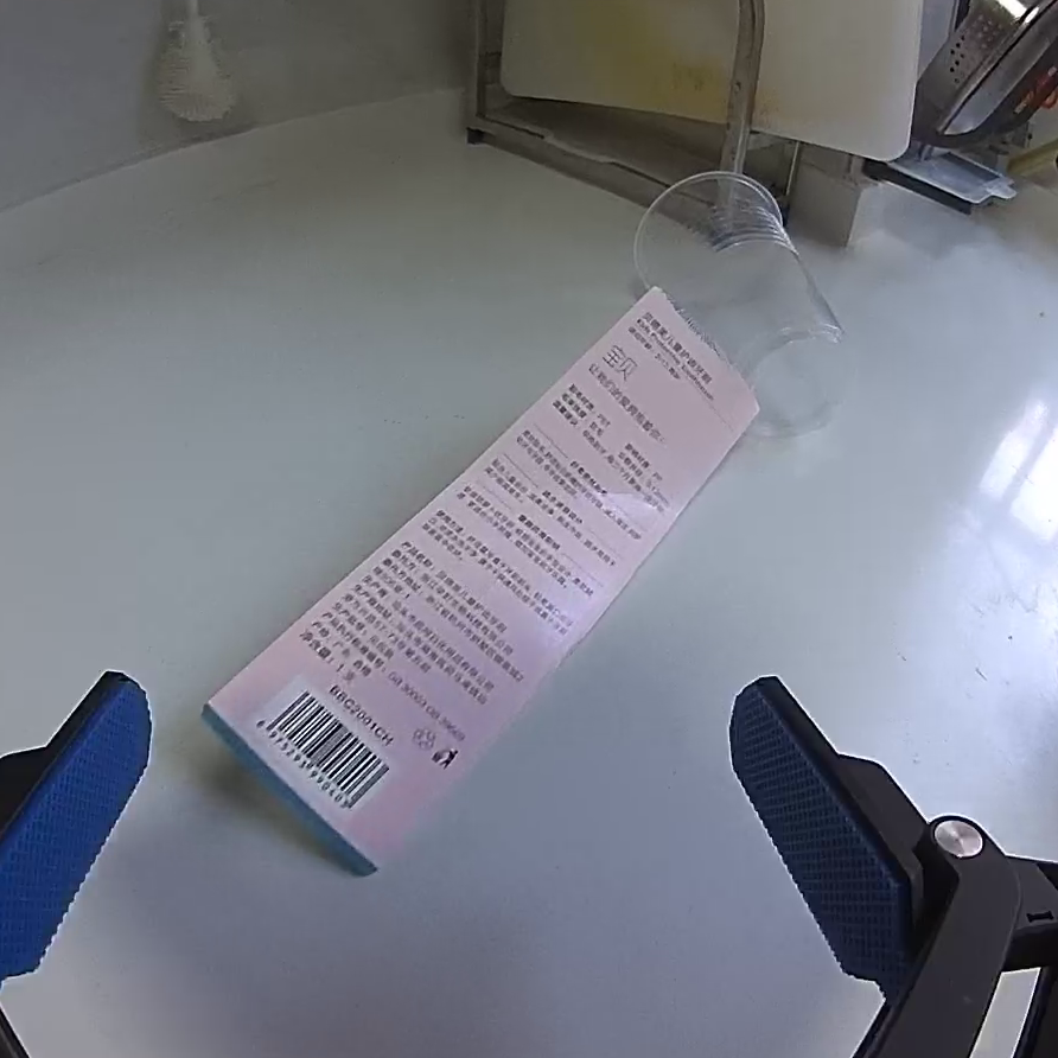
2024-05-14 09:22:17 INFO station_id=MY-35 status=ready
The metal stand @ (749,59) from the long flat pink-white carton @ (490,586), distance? ~29.1cm
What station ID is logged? MY-35
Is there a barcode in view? Yes, on the pink box.
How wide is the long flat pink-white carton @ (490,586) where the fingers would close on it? ~5.4cm
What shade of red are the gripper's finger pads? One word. Blue
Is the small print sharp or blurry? Somewhat blurry
